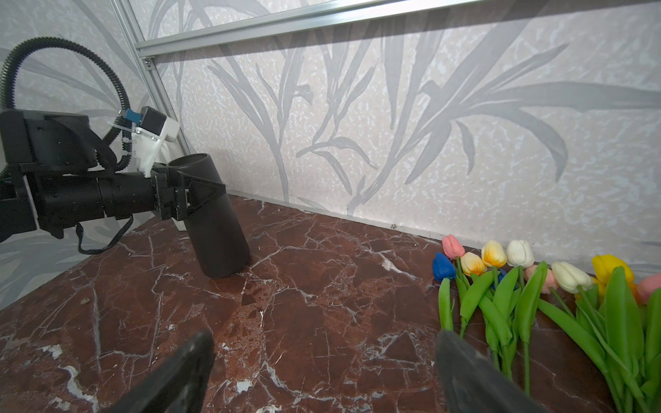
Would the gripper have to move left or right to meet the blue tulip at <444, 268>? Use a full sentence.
Measured against the claw, the blue tulip at <444, 268> lies right.
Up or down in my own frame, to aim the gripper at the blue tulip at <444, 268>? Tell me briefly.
The gripper should go down.
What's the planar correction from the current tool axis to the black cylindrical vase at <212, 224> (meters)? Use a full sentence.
Move the gripper 0.188 m to the left and 0.120 m down.
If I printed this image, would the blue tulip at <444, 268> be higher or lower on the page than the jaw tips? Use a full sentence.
The blue tulip at <444, 268> is higher in the image.
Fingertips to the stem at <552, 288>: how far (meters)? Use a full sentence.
The stem at <552, 288> is located 0.437 m from the end effector's fingertips.
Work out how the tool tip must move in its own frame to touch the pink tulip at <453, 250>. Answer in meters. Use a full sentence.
You'd move 0.243 m to the right, 0.167 m down and 0.281 m forward.
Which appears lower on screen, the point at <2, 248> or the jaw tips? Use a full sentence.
The jaw tips are lower in the picture.
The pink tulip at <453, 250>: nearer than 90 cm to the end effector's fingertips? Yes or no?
Yes
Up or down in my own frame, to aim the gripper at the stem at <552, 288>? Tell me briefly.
You'd move down.
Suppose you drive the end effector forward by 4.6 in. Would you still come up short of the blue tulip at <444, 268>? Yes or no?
Yes
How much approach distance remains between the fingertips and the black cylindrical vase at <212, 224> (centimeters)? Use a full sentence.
The gripper's remaining advance to be level with the black cylindrical vase at <212, 224> is 29.2 cm.
